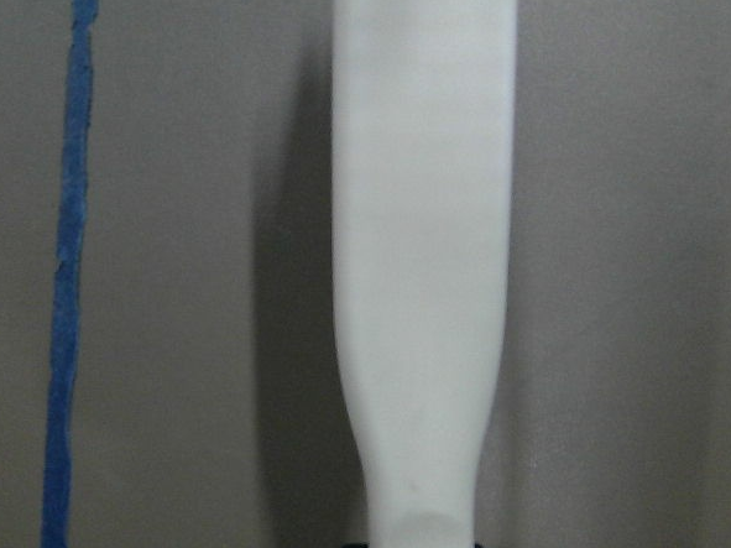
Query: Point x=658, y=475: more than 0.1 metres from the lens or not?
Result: Yes
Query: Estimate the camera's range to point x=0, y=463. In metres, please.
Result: About 0.20 metres
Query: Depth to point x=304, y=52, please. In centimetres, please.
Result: About 21 centimetres
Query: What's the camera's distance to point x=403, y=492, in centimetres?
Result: About 12 centimetres
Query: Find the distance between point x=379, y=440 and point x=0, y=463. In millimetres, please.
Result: About 161 millimetres
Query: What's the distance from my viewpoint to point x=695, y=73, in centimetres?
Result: About 21 centimetres
